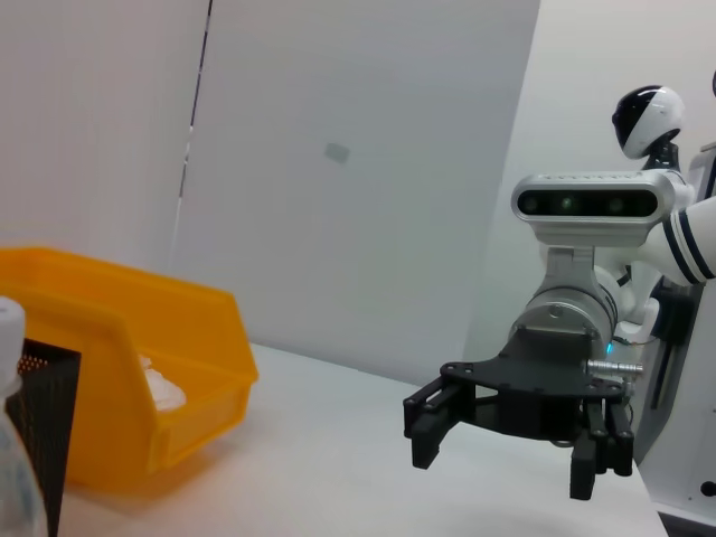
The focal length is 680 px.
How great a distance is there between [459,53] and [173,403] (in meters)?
0.534

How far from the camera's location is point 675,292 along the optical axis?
1827mm

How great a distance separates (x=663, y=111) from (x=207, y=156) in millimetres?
1494

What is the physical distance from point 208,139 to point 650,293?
1.298 m

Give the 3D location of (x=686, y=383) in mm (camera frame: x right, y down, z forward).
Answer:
(900, 299, 1845)

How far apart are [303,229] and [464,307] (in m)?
0.219

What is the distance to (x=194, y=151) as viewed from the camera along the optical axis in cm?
87.3

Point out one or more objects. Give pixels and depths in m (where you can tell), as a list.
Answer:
- paper ball (162,389): 0.488 m
- black mesh pen holder (45,415)
- yellow trash can (169,337): 0.534 m

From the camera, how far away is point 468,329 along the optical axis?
817 millimetres

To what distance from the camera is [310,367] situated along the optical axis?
80.2 cm

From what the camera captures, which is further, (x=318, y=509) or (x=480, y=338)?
(x=480, y=338)

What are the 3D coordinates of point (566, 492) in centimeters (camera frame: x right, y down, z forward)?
(18.1, 18.6, 57.7)

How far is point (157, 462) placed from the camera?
41.2cm

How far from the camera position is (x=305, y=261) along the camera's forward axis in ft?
2.789

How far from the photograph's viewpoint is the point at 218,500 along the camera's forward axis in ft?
1.482

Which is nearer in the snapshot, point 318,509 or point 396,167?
point 318,509

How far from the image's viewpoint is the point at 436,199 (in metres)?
0.814

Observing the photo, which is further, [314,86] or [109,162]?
[314,86]
